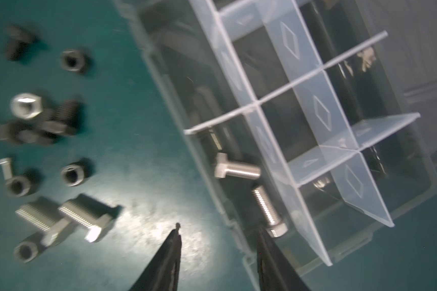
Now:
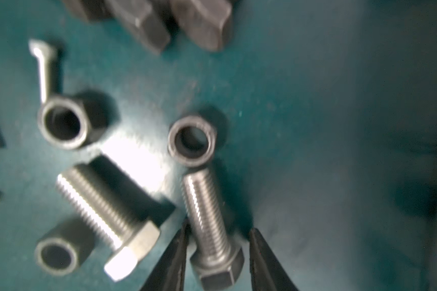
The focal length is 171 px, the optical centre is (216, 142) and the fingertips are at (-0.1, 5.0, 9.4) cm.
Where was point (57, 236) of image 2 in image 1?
[24, 241]
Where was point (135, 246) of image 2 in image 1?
[56, 228]
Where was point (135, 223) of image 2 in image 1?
[58, 220]
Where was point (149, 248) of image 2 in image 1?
[63, 227]
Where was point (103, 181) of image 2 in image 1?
[41, 207]
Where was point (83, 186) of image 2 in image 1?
[29, 210]
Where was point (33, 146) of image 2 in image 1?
[8, 203]
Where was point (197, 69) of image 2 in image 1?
[71, 144]
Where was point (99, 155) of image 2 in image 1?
[39, 197]
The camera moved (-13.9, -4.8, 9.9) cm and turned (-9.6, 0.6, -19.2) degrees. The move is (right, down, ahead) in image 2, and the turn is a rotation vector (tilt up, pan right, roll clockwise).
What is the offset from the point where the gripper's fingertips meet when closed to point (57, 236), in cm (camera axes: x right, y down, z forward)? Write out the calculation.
In image 1: (24, 241)
Lens distortion: small
With the camera's turn undone = (24, 241) rotated by (9.6, -0.6, 19.2) degrees = (13, 143)
Shift in y = 143 - 236 = -93 px
Pixels from centre = 143 - 142 = 1 px
Depth = (focal length × move down - pixels from centre × move ahead) / shift = (171 × (-4.8) - 1 × 9.9) / (-93) = (-820.8 - 9.9) / (-93) = -830.7 / (-93) = 8.9 cm
Right of the camera ≈ -8.4 cm
Down from the camera ≈ 4.6 cm
From the fingertips = (right, down, depth) - fingertips = (-8.4, 4.6, 8.9) - (-0.1, 5.0, 9.4) = (-8.3, -0.4, -0.5) cm
Would closing now pinch that exact spot? no
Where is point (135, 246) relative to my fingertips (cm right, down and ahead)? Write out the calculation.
In image 1: (56, 228)
Lens distortion: small
With the camera's turn undone = (56, 228) rotated by (9.6, -0.6, 19.2) degrees = (45, 142)
Shift in y = 142 - 246 = -104 px
Pixels from centre = 142 - 142 = 0 px
Depth = (focal length × move down - pixels from centre × move ahead) / shift = (171 × (-4.8) - 0 × 9.9) / (-104) = (-820.8 - 0) / (-104) = -820.8 / (-104) = 7.9 cm
Right of the camera ≈ -3.8 cm
Down from the camera ≈ 4.5 cm
From the fingertips = (right, down, depth) - fingertips = (-3.8, 4.5, 7.9) - (-0.1, 5.0, 9.4) = (-3.7, -0.5, -1.5) cm
Would closing now pinch that exact spot? maybe
